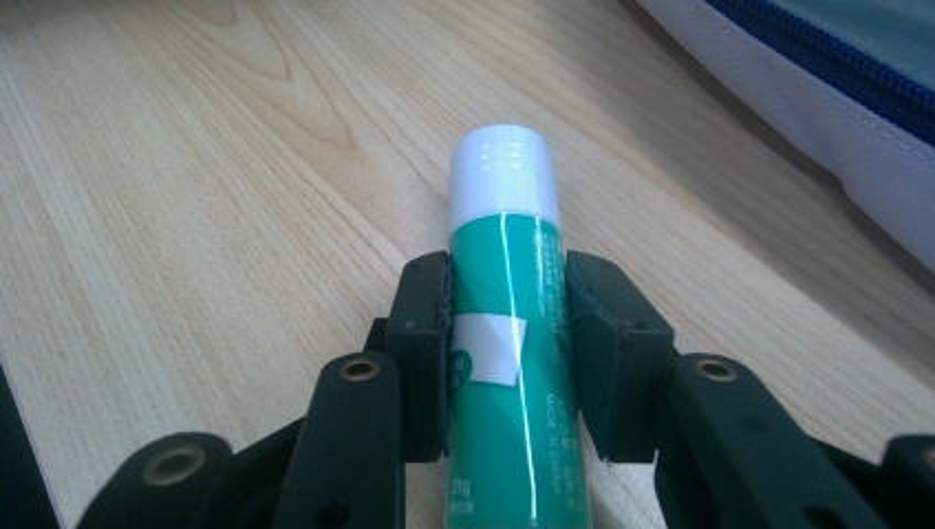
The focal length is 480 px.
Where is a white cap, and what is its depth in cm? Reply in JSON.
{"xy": [501, 159], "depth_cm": 10.0}
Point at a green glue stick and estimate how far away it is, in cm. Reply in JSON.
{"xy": [517, 488], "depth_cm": 6.9}
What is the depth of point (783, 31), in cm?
10.4
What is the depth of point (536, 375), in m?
0.077
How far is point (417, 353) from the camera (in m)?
0.071
